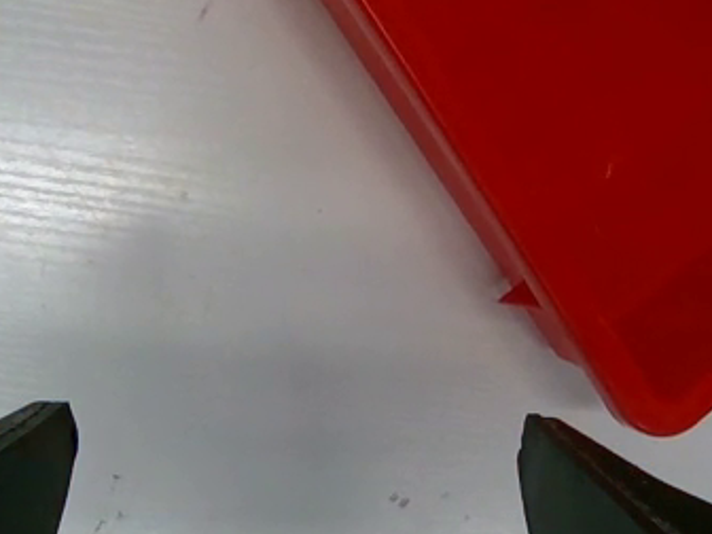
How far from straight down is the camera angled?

around 15°

